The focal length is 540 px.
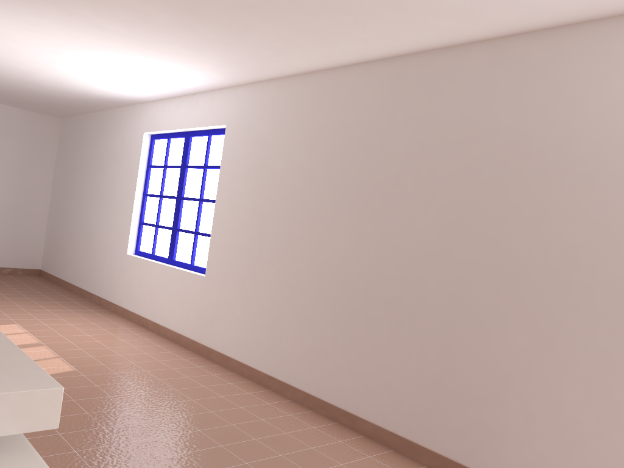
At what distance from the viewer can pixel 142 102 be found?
636 centimetres

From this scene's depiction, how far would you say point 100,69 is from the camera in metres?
5.08

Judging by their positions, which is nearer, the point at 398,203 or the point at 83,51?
the point at 398,203

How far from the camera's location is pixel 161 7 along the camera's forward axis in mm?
3324

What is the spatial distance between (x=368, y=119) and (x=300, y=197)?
32.6 inches

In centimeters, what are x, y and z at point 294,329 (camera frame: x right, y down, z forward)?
(-14, 73, 409)

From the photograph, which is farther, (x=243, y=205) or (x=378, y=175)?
(x=243, y=205)

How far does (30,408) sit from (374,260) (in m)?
2.58

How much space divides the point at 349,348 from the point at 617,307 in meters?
1.70

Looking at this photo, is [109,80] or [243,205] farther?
[109,80]

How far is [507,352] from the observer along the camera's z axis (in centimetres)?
286

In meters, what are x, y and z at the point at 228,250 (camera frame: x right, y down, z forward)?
(-0.75, 0.14, 4.83)

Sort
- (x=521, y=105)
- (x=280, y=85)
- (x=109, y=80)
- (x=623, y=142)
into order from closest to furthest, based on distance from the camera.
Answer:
1. (x=623, y=142)
2. (x=521, y=105)
3. (x=280, y=85)
4. (x=109, y=80)

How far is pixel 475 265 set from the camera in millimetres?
3050

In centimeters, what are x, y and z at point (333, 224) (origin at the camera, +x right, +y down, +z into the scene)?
(15, -7, 390)

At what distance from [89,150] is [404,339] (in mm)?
5808

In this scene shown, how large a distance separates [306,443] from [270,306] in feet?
4.35

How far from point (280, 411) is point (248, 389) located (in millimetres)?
464

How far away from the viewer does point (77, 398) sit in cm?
344

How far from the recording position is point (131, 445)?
9.41 ft

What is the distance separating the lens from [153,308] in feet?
18.7

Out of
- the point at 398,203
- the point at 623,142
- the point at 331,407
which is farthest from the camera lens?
the point at 331,407

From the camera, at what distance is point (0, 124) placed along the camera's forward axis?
313 inches
